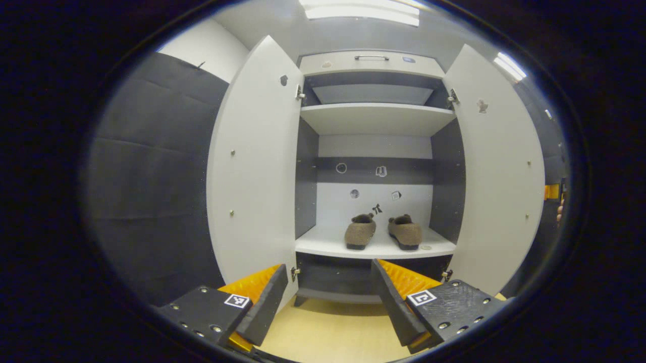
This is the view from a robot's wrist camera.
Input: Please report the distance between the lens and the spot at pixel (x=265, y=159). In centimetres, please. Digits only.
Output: 29.7
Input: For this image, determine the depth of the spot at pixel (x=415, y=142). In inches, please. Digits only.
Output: 24.1
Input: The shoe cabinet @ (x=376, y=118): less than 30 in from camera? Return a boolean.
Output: true
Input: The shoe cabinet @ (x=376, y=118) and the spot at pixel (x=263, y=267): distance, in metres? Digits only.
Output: 0.586
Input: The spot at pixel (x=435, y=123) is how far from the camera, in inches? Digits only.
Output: 17.0
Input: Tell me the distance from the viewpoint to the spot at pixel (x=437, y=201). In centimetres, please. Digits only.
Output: 51.4
